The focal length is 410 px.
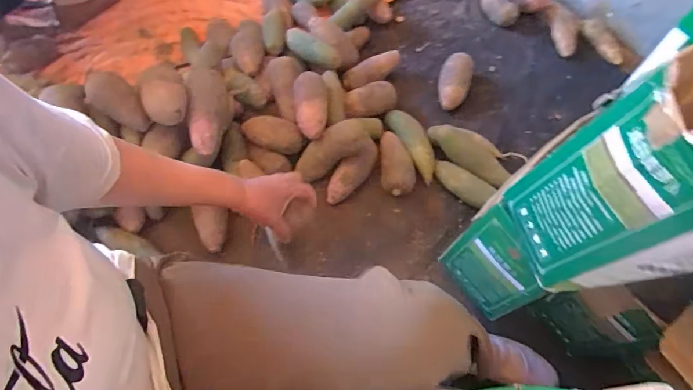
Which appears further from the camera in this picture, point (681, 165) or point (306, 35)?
point (306, 35)

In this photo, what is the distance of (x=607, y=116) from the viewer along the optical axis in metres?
0.393

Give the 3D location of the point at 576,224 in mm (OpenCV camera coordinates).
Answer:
(243, 32, 438)

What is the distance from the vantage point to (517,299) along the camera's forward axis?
0.649m

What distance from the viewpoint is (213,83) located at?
2.657 feet

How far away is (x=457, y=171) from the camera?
2.997ft

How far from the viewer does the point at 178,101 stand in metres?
0.738

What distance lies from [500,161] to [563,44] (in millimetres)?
449

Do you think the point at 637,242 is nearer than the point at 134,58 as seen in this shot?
Yes

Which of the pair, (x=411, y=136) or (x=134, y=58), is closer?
(x=411, y=136)

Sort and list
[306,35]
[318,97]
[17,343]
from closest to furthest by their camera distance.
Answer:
[17,343]
[318,97]
[306,35]

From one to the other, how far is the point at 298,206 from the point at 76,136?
0.327 m

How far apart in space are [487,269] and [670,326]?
0.782ft

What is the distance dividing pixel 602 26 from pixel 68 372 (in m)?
1.366

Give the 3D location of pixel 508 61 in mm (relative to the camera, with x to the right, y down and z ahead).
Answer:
(437, -362, 1120)

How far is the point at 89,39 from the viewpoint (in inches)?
41.32

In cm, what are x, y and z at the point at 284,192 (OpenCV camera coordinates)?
(-8.7, -0.4, 58.3)

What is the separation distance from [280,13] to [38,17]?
61.7 centimetres

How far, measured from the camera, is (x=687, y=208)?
1.102 feet

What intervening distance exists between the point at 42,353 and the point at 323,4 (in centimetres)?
109.3

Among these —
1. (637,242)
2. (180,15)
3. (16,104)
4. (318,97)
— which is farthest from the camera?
(180,15)

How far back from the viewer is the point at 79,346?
0.869 ft

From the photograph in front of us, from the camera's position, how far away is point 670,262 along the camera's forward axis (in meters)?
0.394
